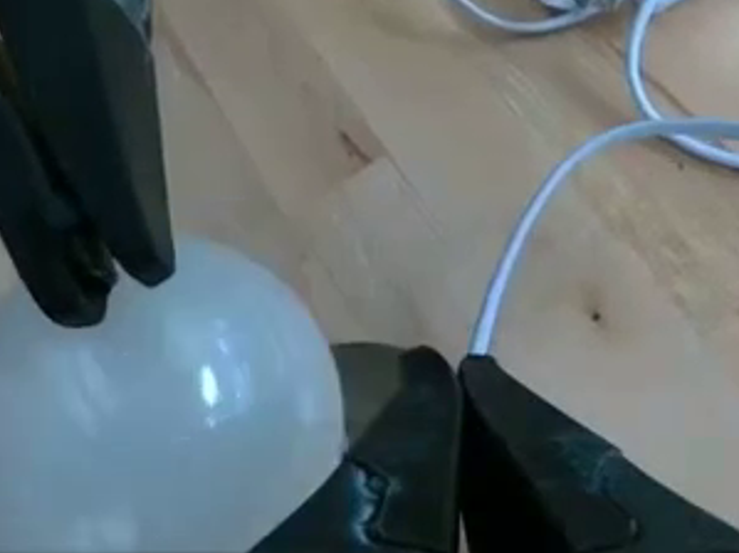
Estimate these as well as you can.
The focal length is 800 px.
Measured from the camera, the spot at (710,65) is 27 cm away.
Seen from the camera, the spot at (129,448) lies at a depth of 10 cm.
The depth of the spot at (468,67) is 29 cm.
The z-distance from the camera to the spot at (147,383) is 11 cm.
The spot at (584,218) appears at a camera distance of 26 cm.
